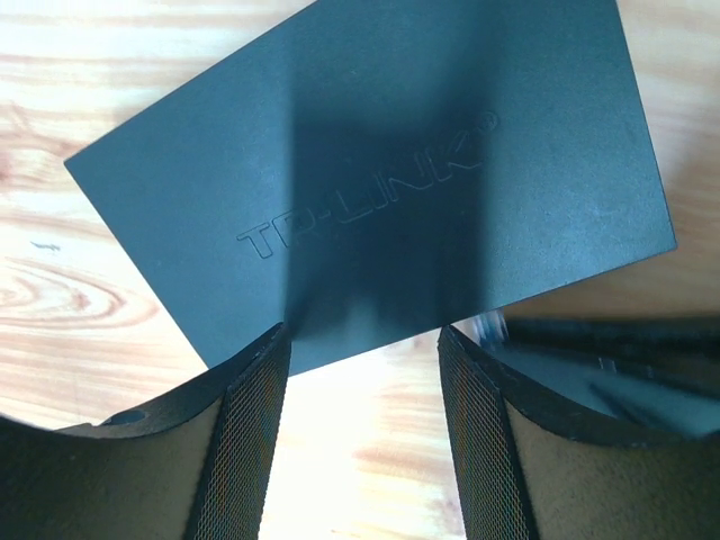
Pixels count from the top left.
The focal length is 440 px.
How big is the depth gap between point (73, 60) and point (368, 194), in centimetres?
~2.2 centimetres
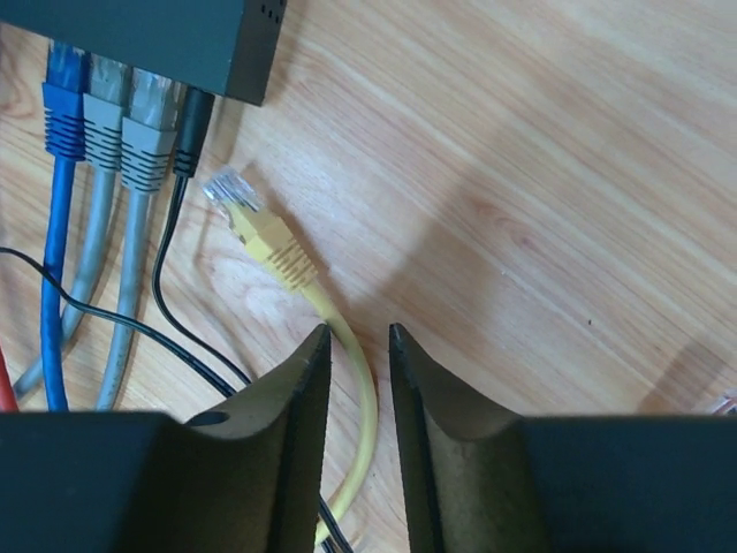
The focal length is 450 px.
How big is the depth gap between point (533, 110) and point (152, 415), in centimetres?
~9.3 centimetres
